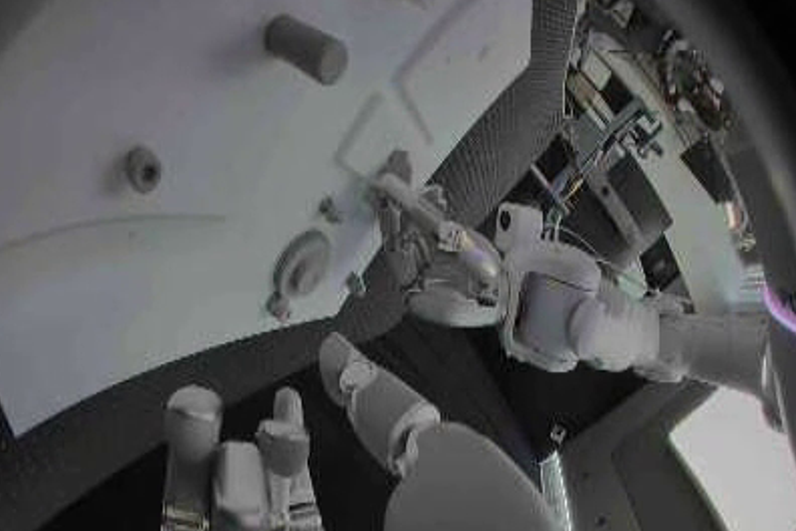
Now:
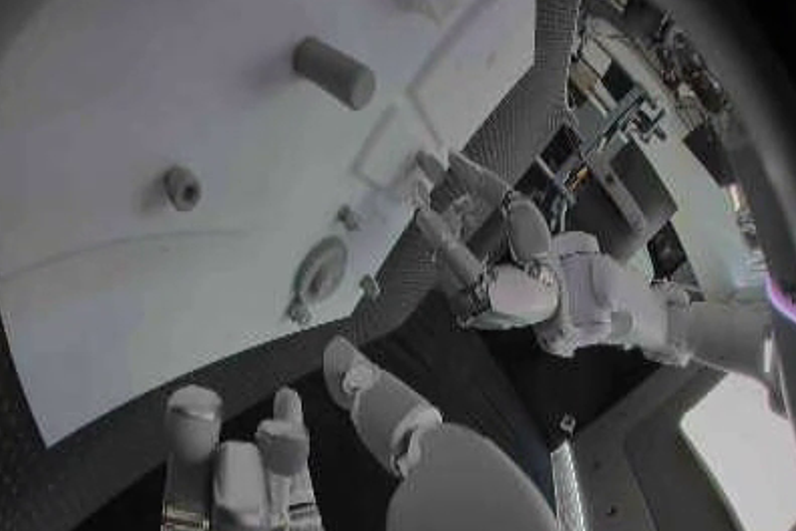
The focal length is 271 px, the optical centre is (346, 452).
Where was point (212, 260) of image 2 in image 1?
[184, 248]
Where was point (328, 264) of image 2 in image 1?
[309, 259]
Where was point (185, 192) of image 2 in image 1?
[145, 172]
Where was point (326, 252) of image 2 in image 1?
[307, 246]
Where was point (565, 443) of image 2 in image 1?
[554, 453]
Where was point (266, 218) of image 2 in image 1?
[240, 205]
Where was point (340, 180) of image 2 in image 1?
[322, 169]
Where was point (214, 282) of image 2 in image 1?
[187, 271]
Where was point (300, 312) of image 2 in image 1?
[280, 308]
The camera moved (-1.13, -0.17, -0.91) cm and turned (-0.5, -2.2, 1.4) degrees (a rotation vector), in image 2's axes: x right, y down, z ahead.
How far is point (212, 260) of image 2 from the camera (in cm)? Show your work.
Same point in image 1: (184, 248)
Lens distortion: too large to triangulate
Estimated depth: about 13.7 cm
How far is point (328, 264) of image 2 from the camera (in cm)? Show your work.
Same point in image 1: (309, 259)
Lens distortion: too large to triangulate
Estimated depth: about 21.8 cm
